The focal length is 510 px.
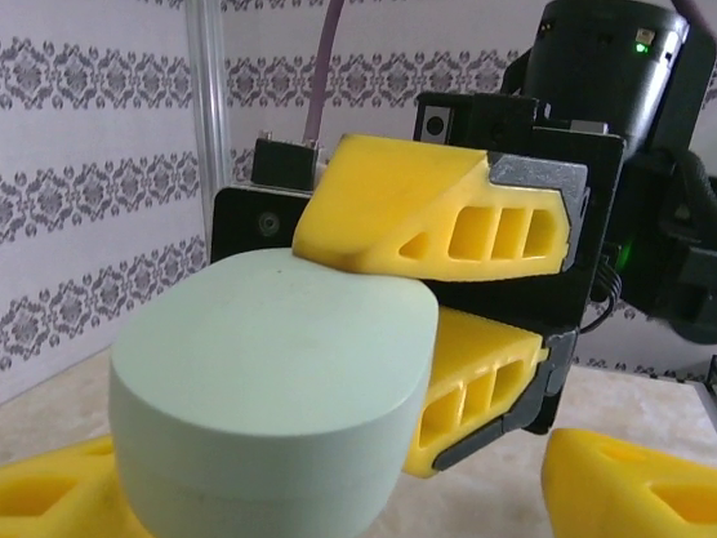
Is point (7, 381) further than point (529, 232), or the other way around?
point (7, 381)

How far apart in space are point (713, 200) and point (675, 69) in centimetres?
5.6

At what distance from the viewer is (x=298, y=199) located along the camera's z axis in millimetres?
173

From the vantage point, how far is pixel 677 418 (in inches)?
20.33

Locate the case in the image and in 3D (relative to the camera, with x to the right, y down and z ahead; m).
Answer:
(270,399), at (-0.009, 0.014, 0.054)

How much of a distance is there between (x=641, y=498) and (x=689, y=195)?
0.185 meters

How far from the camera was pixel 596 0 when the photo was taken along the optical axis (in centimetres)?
18.9

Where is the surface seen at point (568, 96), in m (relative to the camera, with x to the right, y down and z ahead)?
(0.082, -0.067, 0.197)

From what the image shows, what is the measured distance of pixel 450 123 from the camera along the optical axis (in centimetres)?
15.7

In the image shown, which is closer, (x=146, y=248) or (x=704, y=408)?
(x=704, y=408)

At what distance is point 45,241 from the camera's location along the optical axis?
1.867 feet

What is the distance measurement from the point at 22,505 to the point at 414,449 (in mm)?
67

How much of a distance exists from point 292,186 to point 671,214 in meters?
0.160

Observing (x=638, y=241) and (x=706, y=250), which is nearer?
(x=706, y=250)

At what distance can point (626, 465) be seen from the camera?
0.074 metres

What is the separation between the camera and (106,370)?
60.5 cm

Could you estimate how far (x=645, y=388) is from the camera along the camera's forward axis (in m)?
0.571

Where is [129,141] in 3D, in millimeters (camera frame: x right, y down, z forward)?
(-304, -169, 668)
